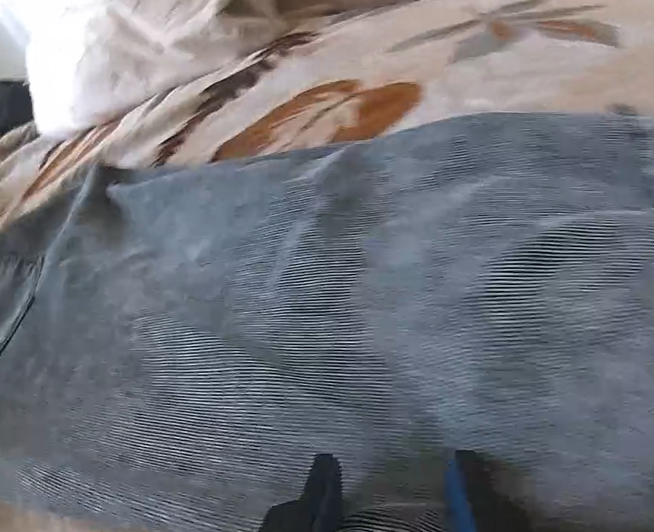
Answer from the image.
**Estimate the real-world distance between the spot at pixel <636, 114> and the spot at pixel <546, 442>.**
about 19.1 cm

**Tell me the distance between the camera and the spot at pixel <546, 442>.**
about 10.5 cm

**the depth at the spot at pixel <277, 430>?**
about 13.5 cm

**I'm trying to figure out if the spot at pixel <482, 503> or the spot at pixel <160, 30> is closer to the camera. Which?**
the spot at pixel <482, 503>

